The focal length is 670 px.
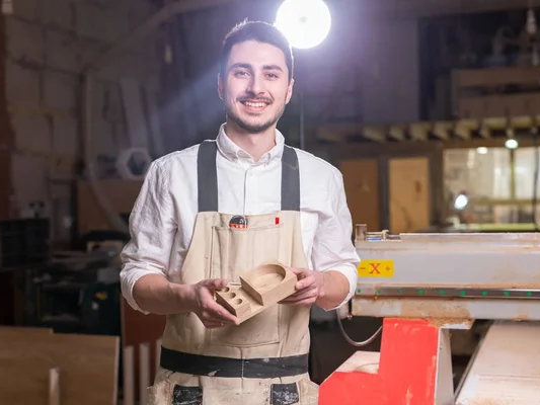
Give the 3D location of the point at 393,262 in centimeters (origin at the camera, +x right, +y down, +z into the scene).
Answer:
(35, 17, 190)

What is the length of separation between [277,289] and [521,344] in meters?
1.49

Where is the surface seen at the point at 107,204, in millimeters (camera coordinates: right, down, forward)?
(-1246, 12, 5156)

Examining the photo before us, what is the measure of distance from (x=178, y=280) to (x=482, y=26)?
716 cm

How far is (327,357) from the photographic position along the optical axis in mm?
4524

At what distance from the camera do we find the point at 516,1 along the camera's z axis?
211 inches

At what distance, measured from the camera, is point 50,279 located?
4131mm

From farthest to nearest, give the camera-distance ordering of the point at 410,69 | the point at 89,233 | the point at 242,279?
1. the point at 410,69
2. the point at 89,233
3. the point at 242,279

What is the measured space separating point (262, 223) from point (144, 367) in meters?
2.27

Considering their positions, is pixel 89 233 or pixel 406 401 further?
pixel 89 233

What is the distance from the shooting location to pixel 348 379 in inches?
72.9

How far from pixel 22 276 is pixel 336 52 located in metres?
3.69

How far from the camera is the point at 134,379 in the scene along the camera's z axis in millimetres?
3663

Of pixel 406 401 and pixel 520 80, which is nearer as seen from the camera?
pixel 406 401

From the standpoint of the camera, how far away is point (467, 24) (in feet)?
24.4

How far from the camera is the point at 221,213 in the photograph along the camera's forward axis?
1.28 meters

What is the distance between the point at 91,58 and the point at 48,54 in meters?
0.55

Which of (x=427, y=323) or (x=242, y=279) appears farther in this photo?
(x=427, y=323)

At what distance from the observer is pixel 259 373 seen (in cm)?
128

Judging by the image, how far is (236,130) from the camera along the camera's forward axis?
1.33m

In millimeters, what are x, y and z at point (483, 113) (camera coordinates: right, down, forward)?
(1734, -719, 5474)

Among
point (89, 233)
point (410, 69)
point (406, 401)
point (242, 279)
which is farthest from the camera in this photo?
point (410, 69)

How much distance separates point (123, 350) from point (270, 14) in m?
3.12
